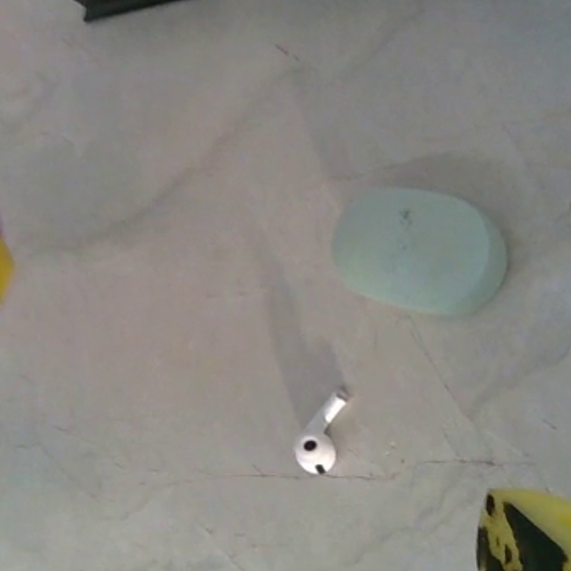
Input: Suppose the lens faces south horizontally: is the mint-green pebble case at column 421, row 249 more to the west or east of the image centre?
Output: West.
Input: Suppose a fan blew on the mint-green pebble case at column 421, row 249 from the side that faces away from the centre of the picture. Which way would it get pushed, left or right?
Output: Left.
